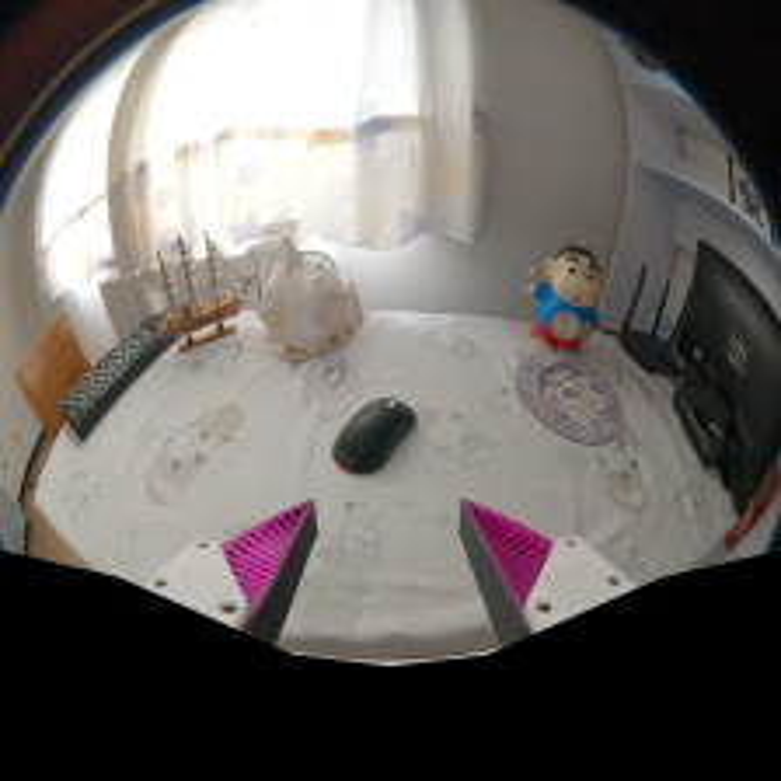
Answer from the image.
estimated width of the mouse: 0.06 m.
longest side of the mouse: 0.11 m.
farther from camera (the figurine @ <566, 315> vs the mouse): The figurine.
